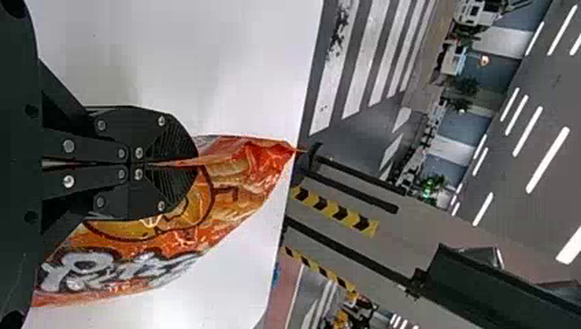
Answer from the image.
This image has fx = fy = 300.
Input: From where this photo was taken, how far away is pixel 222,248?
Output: 47.0 cm
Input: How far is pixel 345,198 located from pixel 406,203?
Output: 62.7 cm
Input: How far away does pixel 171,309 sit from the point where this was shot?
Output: 41.1 cm
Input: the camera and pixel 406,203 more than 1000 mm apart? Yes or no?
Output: yes
